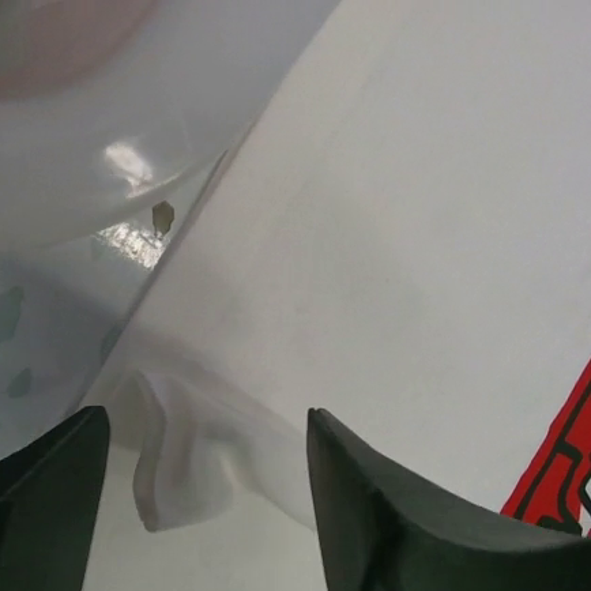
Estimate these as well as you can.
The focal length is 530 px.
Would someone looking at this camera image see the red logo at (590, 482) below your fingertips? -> Yep.
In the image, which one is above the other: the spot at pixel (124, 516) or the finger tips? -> The finger tips appear above the spot at pixel (124, 516) in the image.
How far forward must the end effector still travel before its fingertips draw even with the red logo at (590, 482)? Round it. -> It's 5 cm.
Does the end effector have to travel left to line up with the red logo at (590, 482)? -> Nope
